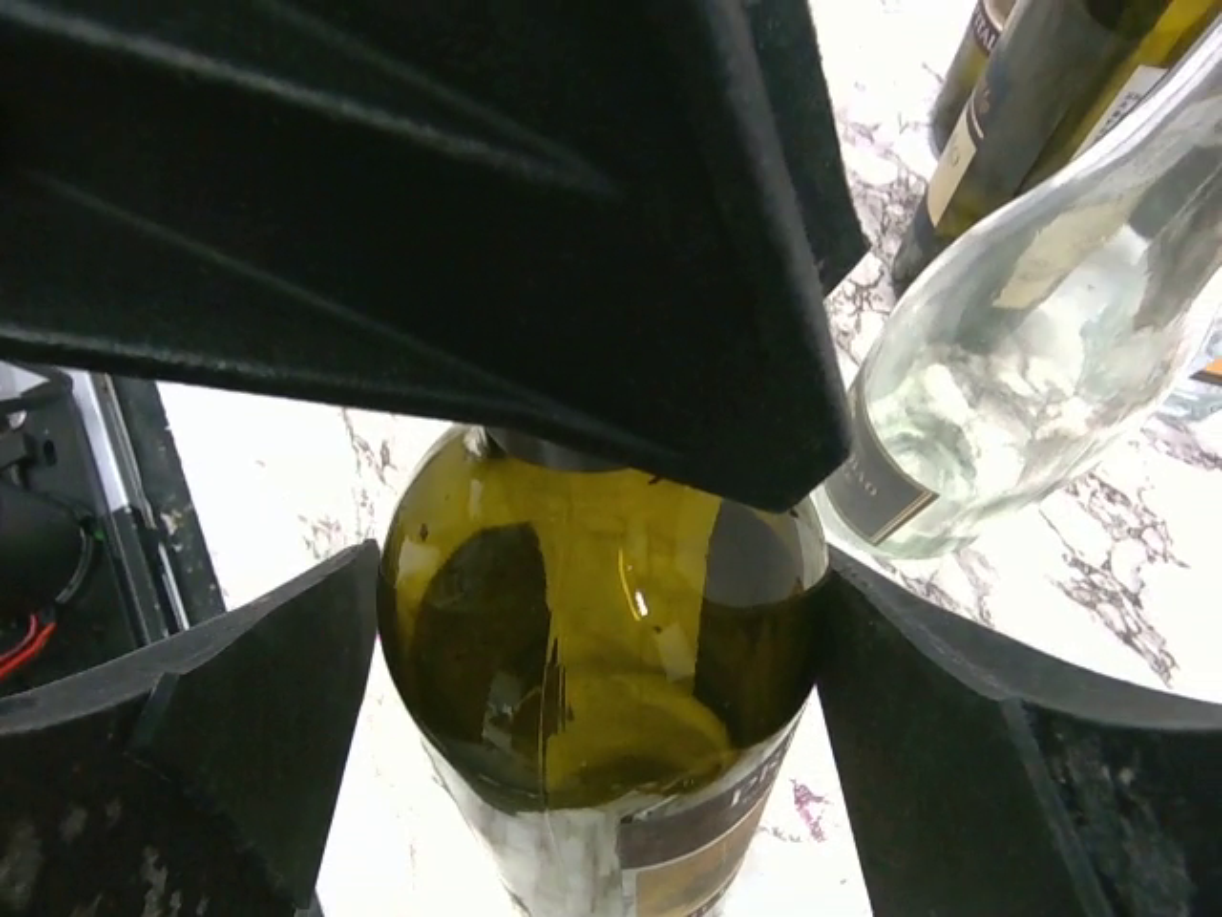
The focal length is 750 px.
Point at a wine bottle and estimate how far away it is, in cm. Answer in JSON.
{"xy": [596, 625], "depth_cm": 10.2}
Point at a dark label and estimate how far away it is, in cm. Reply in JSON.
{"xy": [875, 497], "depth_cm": 29.0}
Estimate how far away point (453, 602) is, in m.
0.107
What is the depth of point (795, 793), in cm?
32.4
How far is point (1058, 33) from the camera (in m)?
0.237
